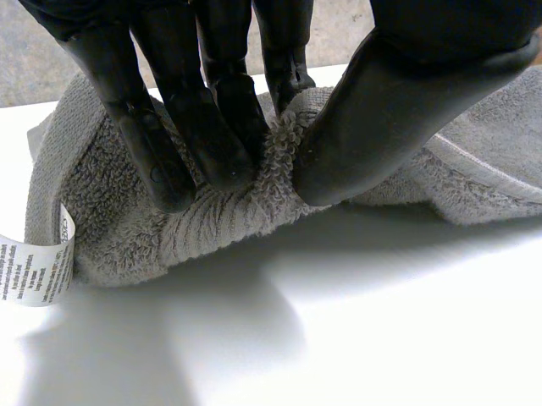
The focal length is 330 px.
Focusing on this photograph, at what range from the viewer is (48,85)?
570 mm

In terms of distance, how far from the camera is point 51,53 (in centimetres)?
55.4

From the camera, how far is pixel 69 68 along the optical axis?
575 millimetres

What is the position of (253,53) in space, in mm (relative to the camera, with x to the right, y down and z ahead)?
(-40, -336, 730)

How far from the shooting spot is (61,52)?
56.0cm

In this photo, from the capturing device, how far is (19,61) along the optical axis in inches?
21.18

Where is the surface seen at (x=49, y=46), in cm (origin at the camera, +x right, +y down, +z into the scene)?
(-37.1, -26.6, 54.9)

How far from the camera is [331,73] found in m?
0.76

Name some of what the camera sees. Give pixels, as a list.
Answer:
- white care label (35, 270)

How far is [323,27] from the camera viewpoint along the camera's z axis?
2.581ft

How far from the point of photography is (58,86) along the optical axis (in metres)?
0.58
